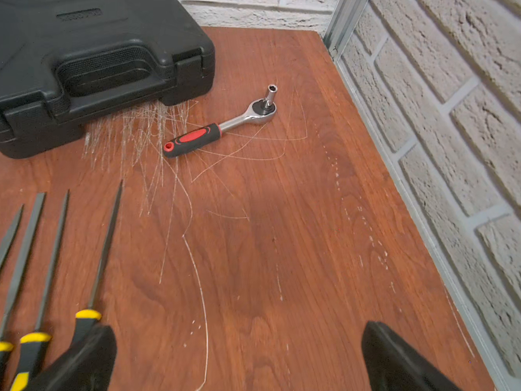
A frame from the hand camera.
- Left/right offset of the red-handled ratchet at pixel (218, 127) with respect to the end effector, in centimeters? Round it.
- It's 3 centimeters left.
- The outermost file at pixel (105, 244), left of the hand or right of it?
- Left!
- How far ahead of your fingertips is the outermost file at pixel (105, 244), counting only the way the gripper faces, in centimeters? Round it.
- About 12 centimeters along the axis.
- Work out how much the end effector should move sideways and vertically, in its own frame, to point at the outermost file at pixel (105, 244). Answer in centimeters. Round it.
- Move the gripper 12 centimeters left and 5 centimeters down.
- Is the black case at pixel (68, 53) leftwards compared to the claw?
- yep
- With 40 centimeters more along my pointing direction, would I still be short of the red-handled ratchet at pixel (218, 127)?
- nope
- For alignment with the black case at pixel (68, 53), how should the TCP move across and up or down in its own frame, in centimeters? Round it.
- Aligning the claw with the black case at pixel (68, 53) in the tool frame takes 17 centimeters left and 9 centimeters up.
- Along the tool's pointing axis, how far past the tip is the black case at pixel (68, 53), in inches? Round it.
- About 9 inches along the axis.
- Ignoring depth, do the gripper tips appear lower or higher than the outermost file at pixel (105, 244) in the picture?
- In the picture, the gripper tips appear lower than the outermost file at pixel (105, 244).
